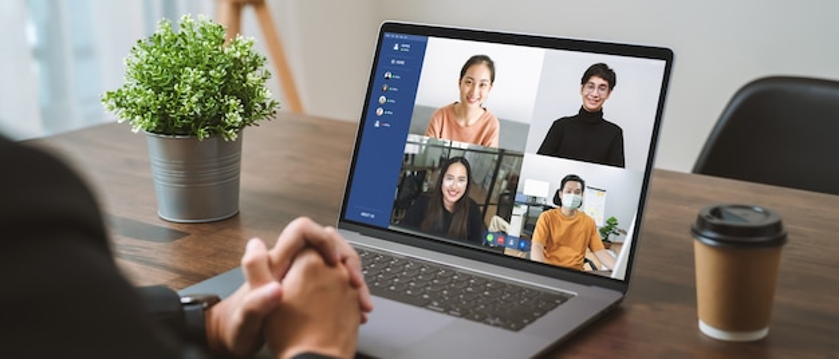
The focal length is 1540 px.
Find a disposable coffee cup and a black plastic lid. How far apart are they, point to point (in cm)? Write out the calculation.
Disposable coffee cup: at (736, 269), depth ≈ 145.6 cm
Black plastic lid: at (739, 227), depth ≈ 143.8 cm
Gap across the image ≈ 4.1 cm
Depth gap = 145.6 - 143.8 = 1.8 cm
Distance = √(gap across the image² + depth gap²) = √(4.1² + 1.8²) = 4.5 cm
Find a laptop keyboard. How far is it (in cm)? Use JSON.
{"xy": [457, 291], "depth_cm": 156.3}
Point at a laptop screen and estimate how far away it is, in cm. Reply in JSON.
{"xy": [509, 144], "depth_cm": 164.5}
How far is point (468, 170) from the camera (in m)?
1.661
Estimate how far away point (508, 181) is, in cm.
163.3
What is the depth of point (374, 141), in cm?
174.2
